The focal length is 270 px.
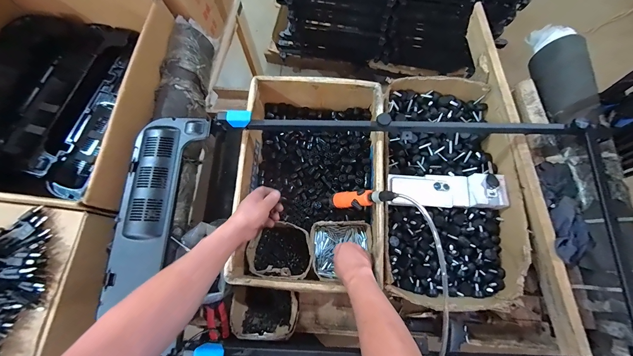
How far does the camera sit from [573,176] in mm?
635

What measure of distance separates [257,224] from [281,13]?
1.505 meters

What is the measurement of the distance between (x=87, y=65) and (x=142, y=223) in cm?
58.1

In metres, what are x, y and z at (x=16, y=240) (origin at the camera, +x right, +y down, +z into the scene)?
(-0.602, 0.126, 0.540)

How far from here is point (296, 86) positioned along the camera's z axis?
0.724m

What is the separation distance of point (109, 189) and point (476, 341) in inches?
38.84

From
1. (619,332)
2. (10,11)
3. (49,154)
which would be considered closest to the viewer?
(619,332)

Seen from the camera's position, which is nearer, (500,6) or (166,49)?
(166,49)

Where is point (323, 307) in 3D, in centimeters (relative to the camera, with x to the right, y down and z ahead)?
(1.9, 36.9, 76.4)

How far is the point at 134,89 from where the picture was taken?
65.9cm

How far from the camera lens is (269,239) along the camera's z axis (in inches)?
29.17

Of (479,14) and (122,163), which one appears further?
(479,14)

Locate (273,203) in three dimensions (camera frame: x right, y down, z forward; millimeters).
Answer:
(-98, 58, 608)

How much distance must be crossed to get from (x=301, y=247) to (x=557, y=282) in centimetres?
58.2

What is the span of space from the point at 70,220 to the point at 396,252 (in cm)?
76.2

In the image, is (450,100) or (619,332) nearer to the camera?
(619,332)

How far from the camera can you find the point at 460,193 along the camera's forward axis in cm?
71.5

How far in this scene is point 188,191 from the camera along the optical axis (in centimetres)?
68.5

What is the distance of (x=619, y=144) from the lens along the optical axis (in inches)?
32.44

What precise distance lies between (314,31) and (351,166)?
1085 millimetres

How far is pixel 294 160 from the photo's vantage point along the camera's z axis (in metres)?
0.815

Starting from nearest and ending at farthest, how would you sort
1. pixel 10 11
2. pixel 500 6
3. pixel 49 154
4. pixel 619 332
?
pixel 619 332, pixel 49 154, pixel 10 11, pixel 500 6

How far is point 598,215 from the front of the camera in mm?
591
